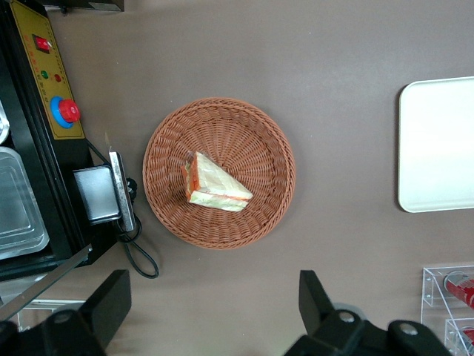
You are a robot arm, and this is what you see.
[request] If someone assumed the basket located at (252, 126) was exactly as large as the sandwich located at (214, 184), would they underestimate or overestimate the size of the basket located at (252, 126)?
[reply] underestimate
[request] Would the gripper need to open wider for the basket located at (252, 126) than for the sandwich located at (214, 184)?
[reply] yes
